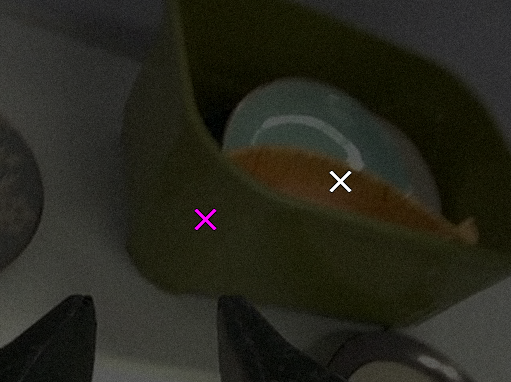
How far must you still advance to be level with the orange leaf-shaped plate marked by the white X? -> 0.30 meters
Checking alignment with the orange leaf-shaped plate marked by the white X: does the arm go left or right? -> right
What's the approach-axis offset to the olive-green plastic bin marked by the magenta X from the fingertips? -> 0.21 meters
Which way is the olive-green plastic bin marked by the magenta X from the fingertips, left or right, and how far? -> right by 0.03 meters
